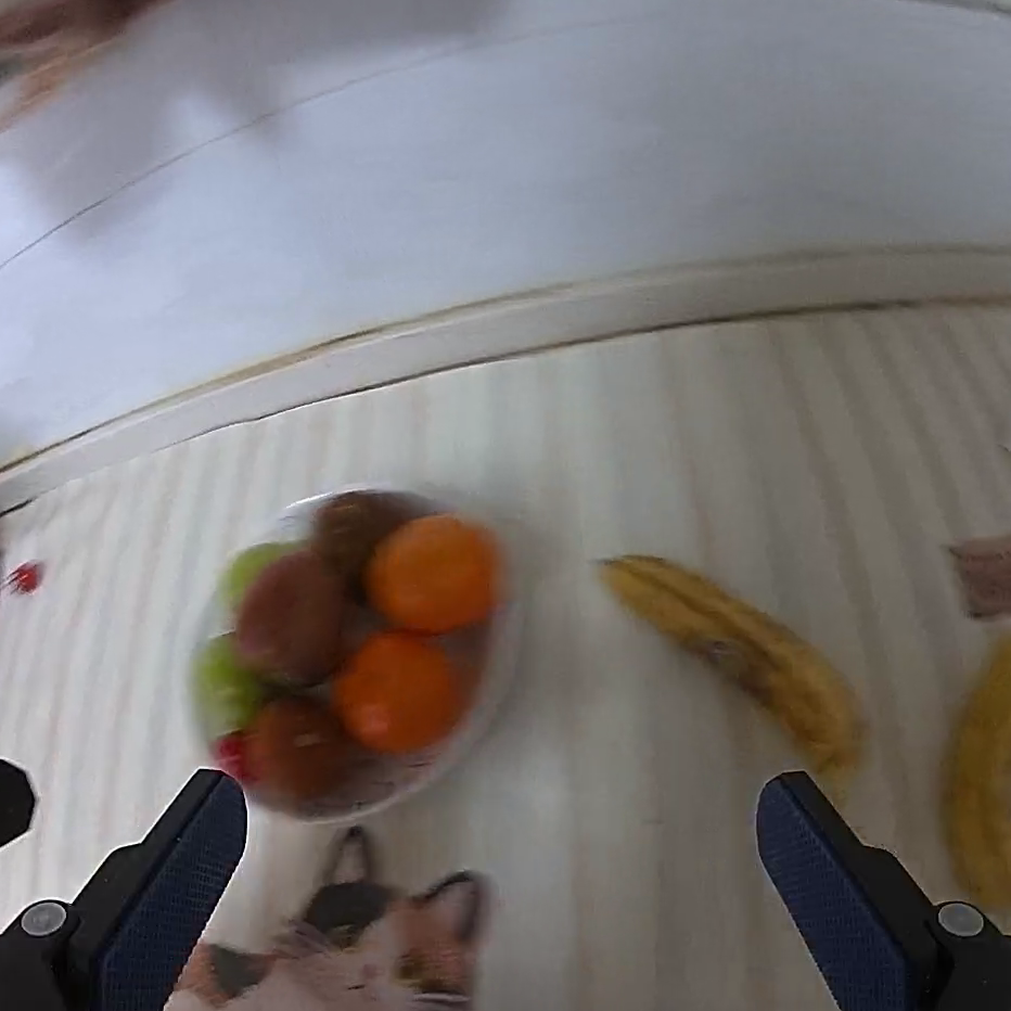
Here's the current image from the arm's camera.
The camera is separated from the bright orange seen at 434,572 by 32 cm.
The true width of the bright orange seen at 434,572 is 7 cm.
